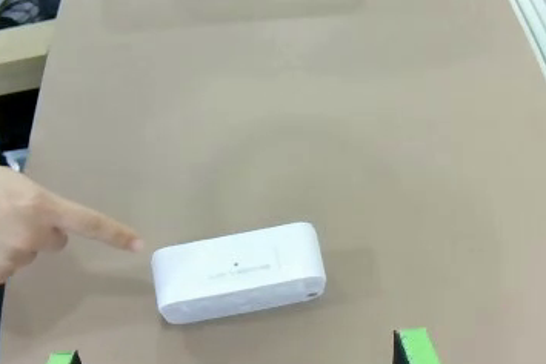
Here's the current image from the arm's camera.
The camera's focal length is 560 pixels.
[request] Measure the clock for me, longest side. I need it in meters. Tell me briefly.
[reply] Approximately 0.130 m.
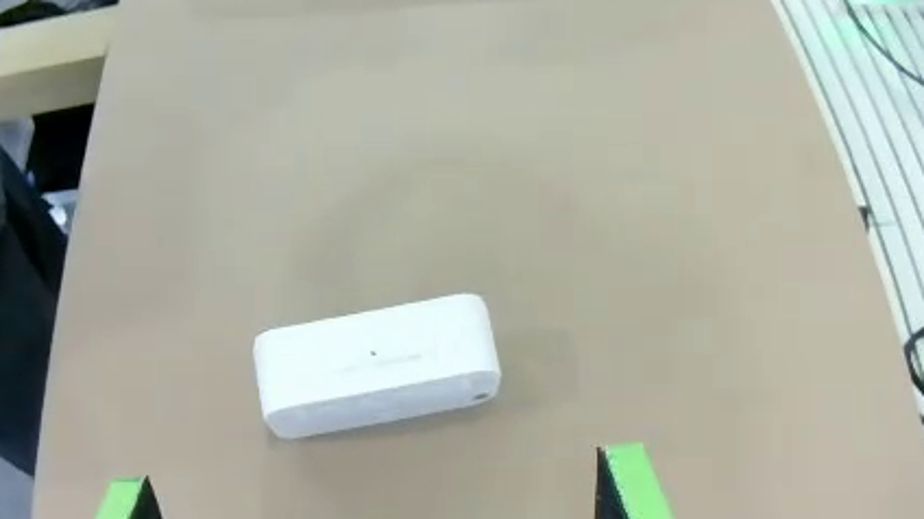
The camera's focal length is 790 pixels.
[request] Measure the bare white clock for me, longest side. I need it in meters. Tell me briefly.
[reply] Approximately 0.131 m.
